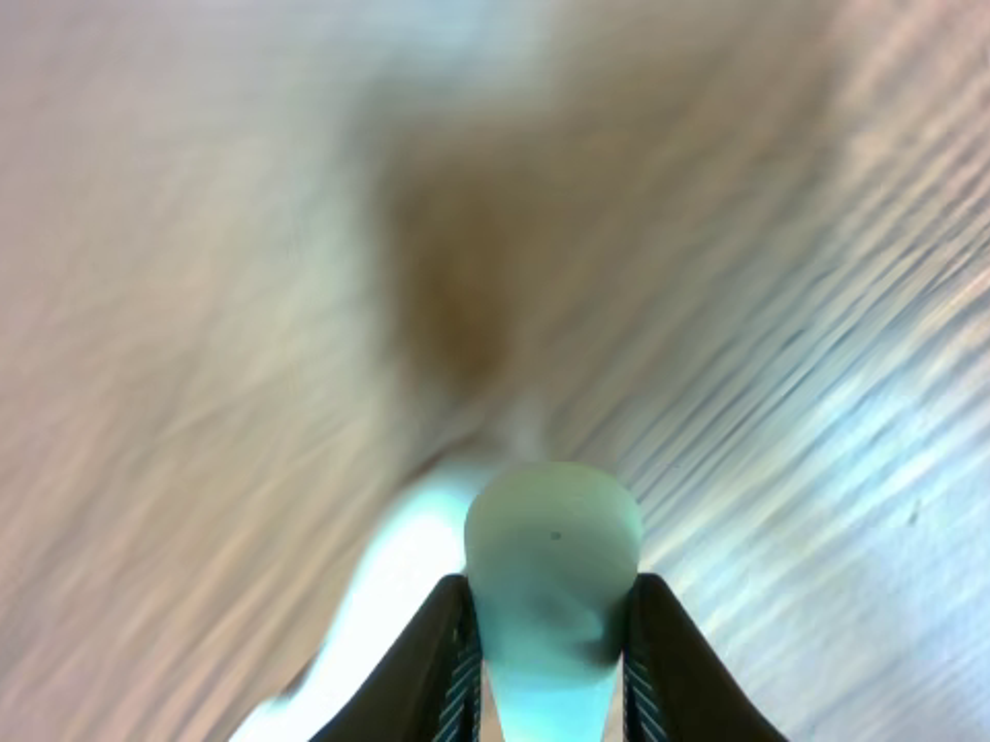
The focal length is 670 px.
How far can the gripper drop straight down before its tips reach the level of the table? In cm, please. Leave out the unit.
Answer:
6.9
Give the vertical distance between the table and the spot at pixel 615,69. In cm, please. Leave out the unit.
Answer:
0.0
